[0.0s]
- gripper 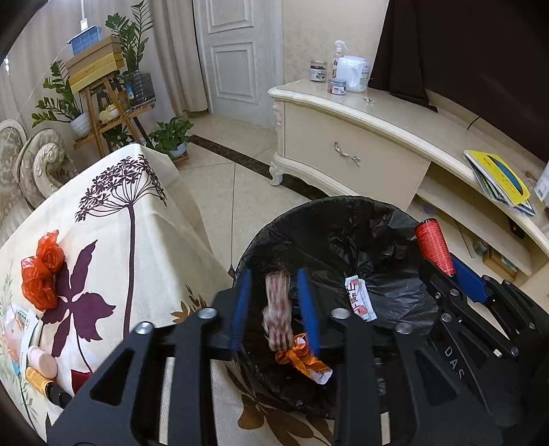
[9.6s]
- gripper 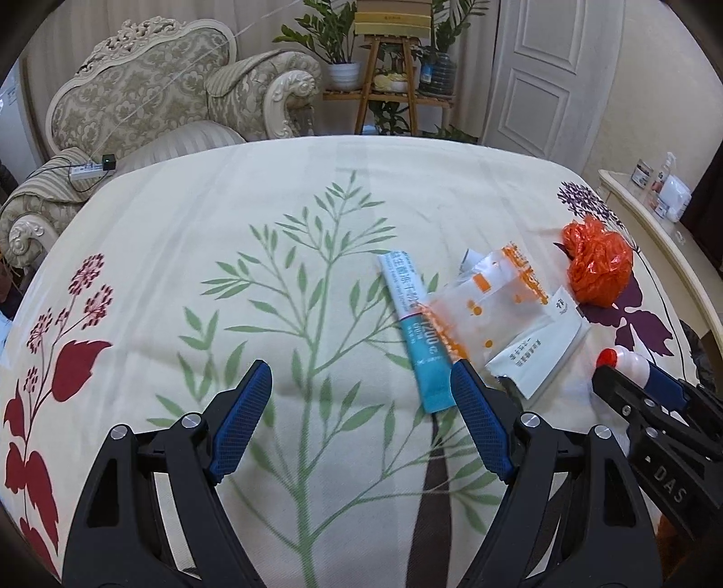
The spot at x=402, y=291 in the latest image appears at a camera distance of 0.15 meters.
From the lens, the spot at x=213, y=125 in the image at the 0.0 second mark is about 1.66 meters away.
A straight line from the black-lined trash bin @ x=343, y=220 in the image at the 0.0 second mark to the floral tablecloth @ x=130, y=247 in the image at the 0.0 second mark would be 0.26 meters long.
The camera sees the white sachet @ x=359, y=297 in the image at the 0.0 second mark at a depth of 0.26 meters.
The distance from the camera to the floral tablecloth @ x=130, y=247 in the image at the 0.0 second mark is 0.15 meters.
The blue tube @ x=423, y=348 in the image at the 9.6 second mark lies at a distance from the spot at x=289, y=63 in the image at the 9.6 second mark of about 0.99 meters.
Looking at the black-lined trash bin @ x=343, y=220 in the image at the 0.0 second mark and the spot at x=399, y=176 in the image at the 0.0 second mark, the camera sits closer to the black-lined trash bin @ x=343, y=220 in the image at the 0.0 second mark.
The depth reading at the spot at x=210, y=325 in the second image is 0.14 meters.
